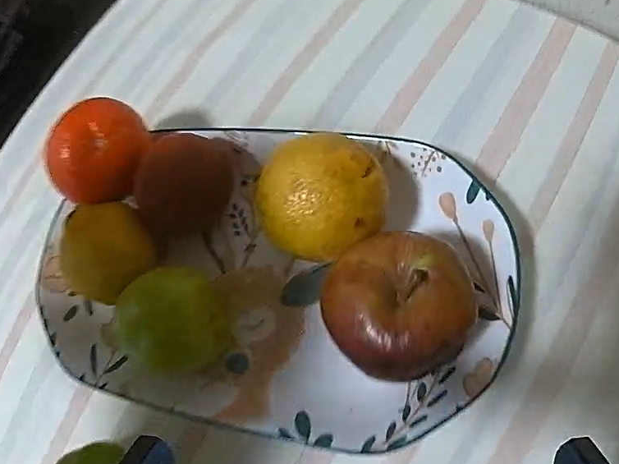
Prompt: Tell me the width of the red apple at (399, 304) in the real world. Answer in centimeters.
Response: 6.0

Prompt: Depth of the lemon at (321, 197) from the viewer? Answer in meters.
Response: 0.212

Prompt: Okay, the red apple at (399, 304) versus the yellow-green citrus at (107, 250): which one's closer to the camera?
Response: red apple

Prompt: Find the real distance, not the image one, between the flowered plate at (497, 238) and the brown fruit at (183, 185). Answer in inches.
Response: 6.2

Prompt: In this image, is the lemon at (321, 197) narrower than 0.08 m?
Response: yes

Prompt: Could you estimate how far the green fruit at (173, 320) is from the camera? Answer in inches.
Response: 8.7

